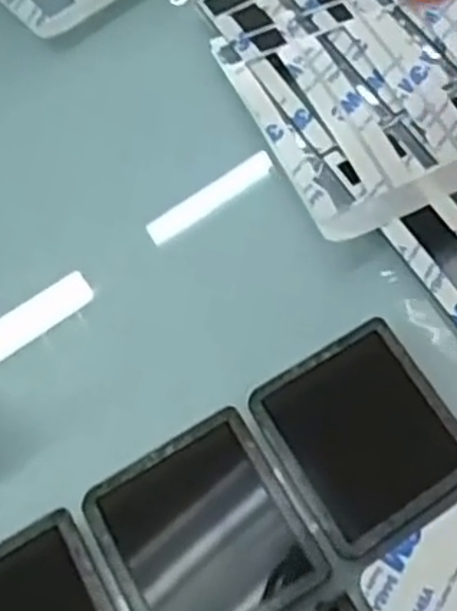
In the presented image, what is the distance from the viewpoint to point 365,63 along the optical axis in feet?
0.990

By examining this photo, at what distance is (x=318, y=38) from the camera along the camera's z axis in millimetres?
308

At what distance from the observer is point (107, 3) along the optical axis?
0.327 m

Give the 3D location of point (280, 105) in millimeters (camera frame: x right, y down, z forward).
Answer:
(19, -73, 298)

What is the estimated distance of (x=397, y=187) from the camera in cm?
27.9

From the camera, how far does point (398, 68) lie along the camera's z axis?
297 mm

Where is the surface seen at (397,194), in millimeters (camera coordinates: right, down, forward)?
(57, -38, 278)

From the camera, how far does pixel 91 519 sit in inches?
9.69

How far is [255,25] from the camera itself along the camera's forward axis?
12.38 inches

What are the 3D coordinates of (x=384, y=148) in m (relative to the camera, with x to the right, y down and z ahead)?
(0.054, -0.055, 0.284)

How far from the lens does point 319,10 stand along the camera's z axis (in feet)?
1.033

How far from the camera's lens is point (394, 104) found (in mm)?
293
